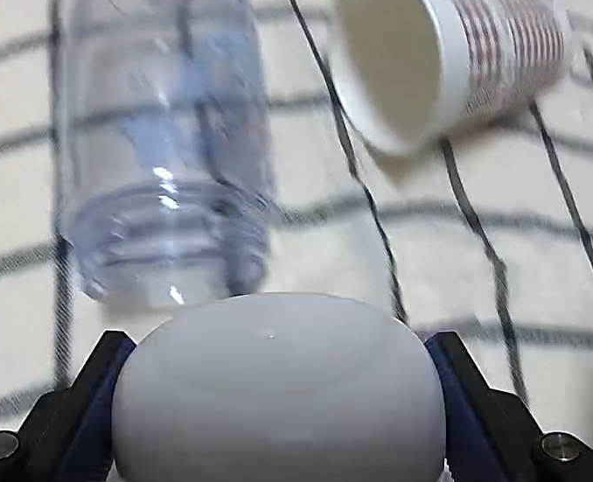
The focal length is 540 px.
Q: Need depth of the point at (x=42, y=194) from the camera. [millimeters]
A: Roughly 188 millimeters.
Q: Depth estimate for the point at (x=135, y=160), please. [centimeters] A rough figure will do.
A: Somewhere near 14 centimeters.
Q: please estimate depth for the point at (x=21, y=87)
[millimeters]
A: 203 millimeters or so.
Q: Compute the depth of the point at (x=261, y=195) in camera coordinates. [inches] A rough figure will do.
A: The camera is 6 inches from the point at (x=261, y=195).
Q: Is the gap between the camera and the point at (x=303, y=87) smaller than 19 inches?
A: Yes.
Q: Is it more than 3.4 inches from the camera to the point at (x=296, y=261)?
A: Yes.
